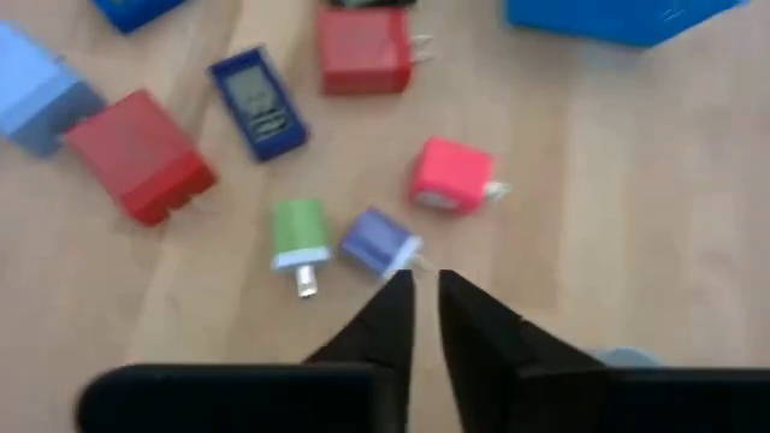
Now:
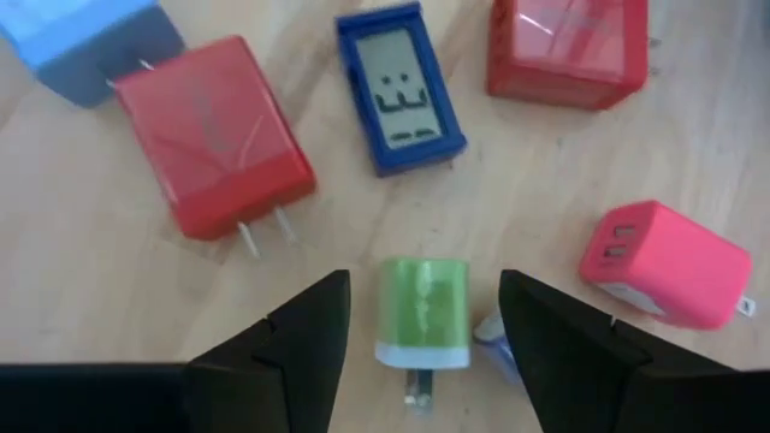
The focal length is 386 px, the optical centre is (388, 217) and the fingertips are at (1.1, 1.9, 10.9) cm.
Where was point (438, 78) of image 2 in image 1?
[287, 91]
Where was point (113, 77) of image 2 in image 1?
[60, 133]
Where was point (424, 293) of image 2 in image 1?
[294, 219]
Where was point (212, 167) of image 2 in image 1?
[141, 173]
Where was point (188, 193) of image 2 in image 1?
[129, 190]
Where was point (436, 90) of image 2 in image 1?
[284, 99]
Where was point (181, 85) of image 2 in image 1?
[110, 128]
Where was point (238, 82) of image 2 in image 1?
[148, 120]
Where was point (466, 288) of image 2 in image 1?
[323, 212]
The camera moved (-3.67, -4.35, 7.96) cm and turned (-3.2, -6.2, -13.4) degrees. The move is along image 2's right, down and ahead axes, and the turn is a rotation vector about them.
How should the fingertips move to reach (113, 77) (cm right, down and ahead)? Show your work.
Match in image 1: (60, 133)
Lens distortion: small, but there's too little parallax to triangulate reliably
Depth ≈ 13.8 cm
Right of the camera ≈ -10.0 cm
Down from the camera ≈ -5.1 cm
From the fingertips = (right, down, depth) - fingertips = (-10.0, -5.1, 13.8) - (1.1, 1.9, 10.9) = (-11.1, -7.0, 2.9) cm
Between the fingers? no
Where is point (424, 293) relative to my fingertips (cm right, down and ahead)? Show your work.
Match in image 1: (294, 219)
Lens distortion: small
Without the rotation = (294, 219) rotated by (3.2, 6.2, 13.4) degrees = (341, 181)
Shift in y = 181 - 293 = -112 px
Pixels from centre = 181 - 217 = -36 px
Depth = (focal length * move down - pixels from centre * move ahead) / shift = (386 * (-4.35) - (-36) * 7.96) / (-112) = (-1679.1 - (-286.56)) / (-112) = -1392.54 / (-112) = 12.4 cm
Right of the camera = (x - centre x) * depth / focal length = (424 - 388) * 12.4 / 386 = 1.2 cm
Down from the camera = (y - centre y) * depth / focal length = (293 - 217) * 12.4 / 386 = 2.4 cm
From the fingertips = (right, down, depth) - fingertips = (1.2, 2.4, 12.4) - (1.1, 1.9, 10.9) = (0.1, 0.5, 1.5) cm
Between the fingers? maybe
